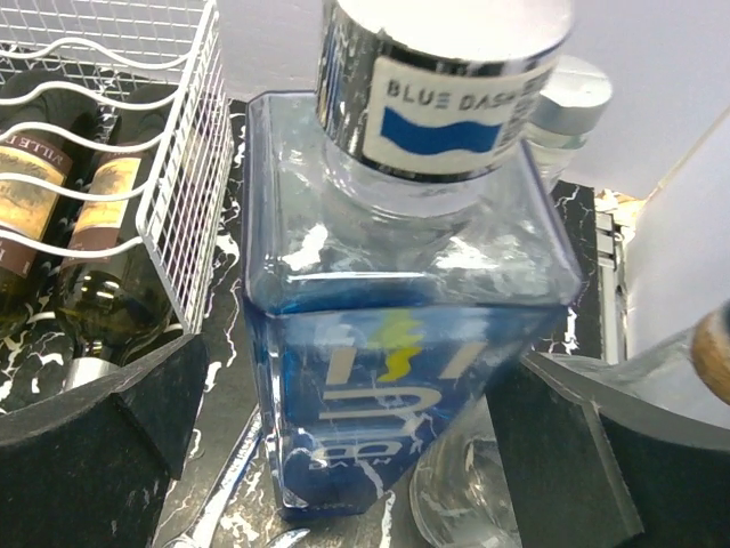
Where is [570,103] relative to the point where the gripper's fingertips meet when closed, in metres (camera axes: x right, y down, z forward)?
(0.079, -0.080, 0.026)

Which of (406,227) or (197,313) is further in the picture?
(197,313)

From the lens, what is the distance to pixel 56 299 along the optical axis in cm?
30.3

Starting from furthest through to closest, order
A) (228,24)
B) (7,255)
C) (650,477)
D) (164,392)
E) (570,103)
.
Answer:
1. (228,24)
2. (7,255)
3. (570,103)
4. (164,392)
5. (650,477)

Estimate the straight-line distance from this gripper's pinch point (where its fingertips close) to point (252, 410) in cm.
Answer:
21.4

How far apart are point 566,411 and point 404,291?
41 mm

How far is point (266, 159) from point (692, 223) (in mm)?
429

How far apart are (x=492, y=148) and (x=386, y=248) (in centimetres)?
2.2

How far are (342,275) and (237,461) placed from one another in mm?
282

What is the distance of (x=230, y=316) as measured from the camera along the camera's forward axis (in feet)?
1.225

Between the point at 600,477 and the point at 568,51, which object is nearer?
the point at 600,477

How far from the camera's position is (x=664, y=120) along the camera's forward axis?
426 mm

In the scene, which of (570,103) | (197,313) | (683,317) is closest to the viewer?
(570,103)

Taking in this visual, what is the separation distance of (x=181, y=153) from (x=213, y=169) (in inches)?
3.74

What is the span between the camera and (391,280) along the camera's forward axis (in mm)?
77

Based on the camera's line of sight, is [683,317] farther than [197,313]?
Yes

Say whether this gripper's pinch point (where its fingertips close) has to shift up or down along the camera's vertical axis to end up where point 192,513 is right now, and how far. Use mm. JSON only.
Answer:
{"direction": "down", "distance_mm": 127}

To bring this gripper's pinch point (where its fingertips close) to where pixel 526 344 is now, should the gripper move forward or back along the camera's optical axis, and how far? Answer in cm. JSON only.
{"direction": "back", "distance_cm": 5.1}

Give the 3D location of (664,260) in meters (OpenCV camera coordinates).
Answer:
(0.260, -0.011, 0.435)

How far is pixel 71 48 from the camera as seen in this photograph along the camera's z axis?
19.09 inches

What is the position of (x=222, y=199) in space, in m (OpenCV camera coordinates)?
(-0.123, -0.065, 0.425)

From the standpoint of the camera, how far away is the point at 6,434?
72mm

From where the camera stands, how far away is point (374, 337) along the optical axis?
88mm

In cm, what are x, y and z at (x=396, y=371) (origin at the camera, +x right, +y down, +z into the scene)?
(0.6, 2.0, 10.2)

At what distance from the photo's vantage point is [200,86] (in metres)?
0.323

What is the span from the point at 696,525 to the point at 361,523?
281mm

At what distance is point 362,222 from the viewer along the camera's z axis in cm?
8.1
